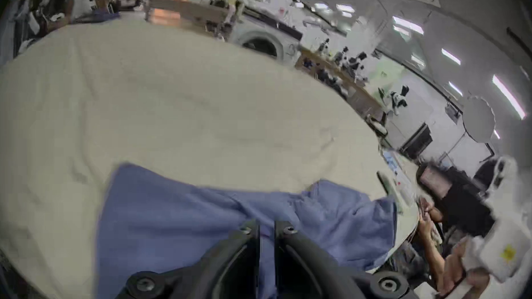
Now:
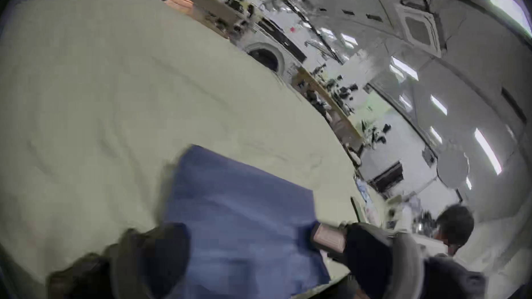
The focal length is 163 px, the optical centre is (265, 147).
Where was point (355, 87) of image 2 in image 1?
[363, 55]
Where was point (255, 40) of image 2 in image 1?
[245, 31]
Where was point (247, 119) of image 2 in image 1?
[232, 111]
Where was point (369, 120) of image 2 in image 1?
[385, 86]
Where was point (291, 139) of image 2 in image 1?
[292, 121]
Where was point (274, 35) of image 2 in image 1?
[264, 22]
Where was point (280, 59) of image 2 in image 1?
[277, 44]
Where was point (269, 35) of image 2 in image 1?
[258, 23]
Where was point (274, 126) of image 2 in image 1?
[269, 111]
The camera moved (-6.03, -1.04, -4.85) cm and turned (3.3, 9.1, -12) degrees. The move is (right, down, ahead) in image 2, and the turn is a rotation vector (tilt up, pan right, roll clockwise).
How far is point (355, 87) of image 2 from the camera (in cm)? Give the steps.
Same point in image 1: (363, 55)
Lens distortion: too large to triangulate
Depth by eye ~ 399.6 cm
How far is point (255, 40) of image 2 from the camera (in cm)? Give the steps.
Same point in image 1: (245, 31)
Lens distortion: too large to triangulate
Depth by eye ~ 118.3 cm
